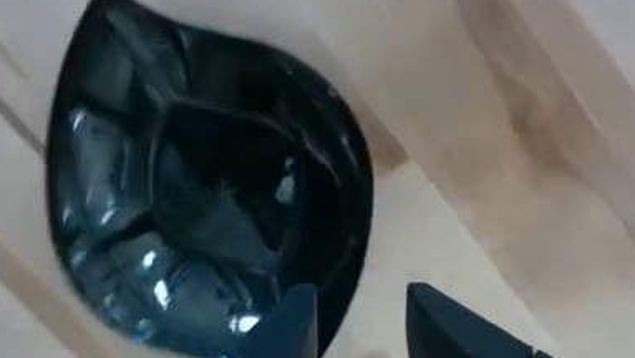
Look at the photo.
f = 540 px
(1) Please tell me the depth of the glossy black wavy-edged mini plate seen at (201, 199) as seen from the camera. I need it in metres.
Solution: 0.155 meters
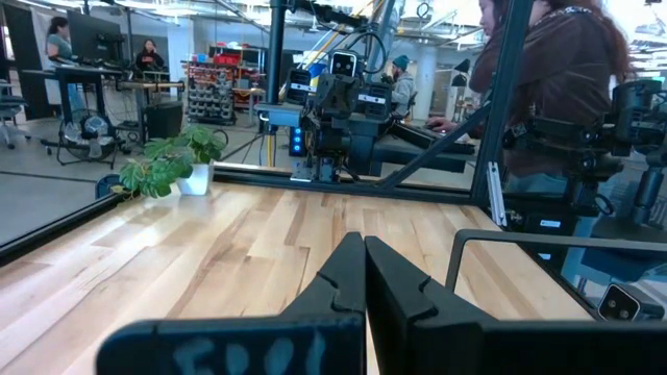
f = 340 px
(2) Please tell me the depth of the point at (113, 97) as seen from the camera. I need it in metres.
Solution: 4.154 meters
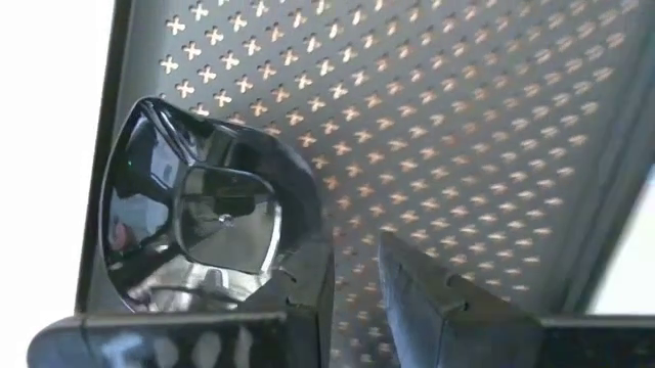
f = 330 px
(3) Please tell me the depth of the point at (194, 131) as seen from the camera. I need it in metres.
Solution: 0.140 meters
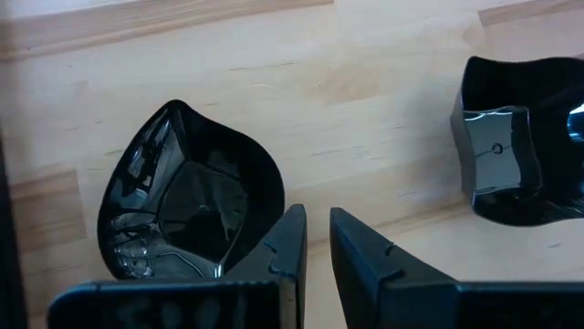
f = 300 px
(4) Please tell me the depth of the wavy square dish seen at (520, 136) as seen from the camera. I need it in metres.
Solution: 0.188 meters
